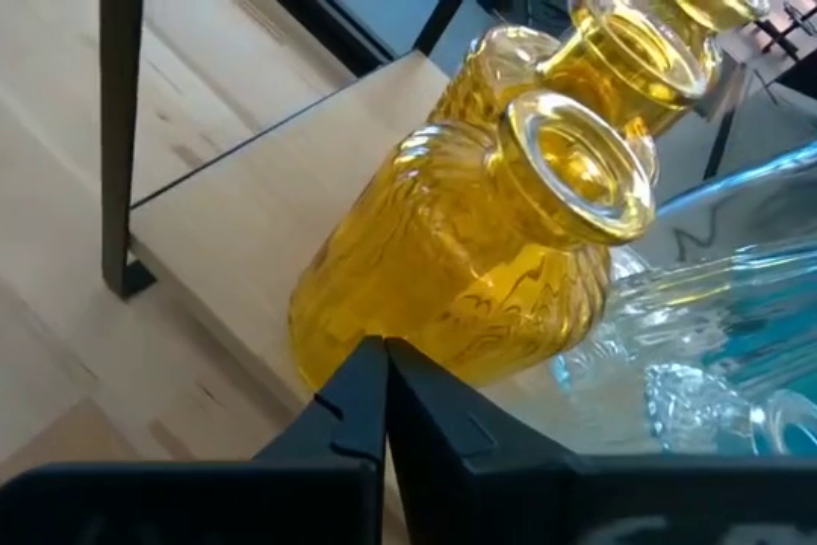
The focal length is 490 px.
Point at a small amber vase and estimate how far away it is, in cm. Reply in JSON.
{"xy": [460, 265], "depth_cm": 10.6}
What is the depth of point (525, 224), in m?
0.099
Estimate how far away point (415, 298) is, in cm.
11.5
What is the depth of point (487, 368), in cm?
11.7
